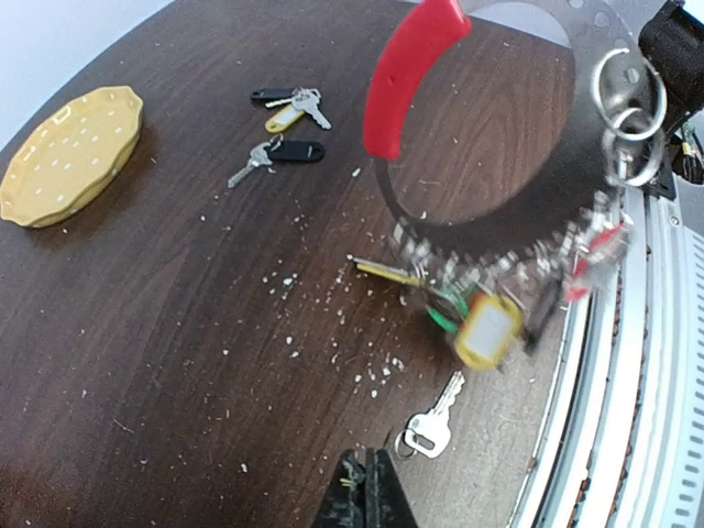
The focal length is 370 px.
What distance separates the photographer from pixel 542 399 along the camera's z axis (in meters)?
0.203

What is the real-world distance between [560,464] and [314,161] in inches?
11.11

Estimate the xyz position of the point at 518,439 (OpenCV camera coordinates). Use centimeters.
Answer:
(9.3, 9.8, 19.2)

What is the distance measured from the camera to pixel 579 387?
8.13 inches

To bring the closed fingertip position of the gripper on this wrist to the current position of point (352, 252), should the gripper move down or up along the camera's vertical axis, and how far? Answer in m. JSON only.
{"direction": "up", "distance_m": 0.067}

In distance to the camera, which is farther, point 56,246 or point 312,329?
point 56,246

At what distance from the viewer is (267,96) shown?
0.325m

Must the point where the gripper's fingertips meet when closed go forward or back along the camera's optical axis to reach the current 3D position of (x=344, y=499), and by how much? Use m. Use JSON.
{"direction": "back", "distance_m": 0.026}

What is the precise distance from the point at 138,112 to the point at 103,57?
0.927 feet

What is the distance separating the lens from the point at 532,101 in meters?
0.334

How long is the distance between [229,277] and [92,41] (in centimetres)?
53.8

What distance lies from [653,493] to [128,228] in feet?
1.447

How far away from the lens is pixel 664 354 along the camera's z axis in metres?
0.209

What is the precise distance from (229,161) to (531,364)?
0.916ft

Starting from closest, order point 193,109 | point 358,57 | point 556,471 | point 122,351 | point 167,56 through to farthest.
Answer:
point 556,471 < point 122,351 < point 193,109 < point 358,57 < point 167,56

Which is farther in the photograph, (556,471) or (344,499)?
(556,471)

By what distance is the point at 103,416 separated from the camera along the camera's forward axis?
19.5cm

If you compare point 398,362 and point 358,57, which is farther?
point 358,57

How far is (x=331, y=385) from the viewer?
21.0cm

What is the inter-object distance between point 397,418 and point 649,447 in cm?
17.9

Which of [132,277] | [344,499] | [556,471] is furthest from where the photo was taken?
[132,277]

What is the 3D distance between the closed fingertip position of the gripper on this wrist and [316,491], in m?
0.115

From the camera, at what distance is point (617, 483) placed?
0.569 ft

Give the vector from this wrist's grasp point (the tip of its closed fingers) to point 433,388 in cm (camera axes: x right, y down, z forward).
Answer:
(4.1, 1.5, 11.5)

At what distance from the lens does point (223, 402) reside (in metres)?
0.204

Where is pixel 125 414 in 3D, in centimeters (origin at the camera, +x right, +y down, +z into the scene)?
(-15.5, 9.1, 19.7)

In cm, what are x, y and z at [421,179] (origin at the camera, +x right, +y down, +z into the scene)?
(4.6, -7.4, 27.9)
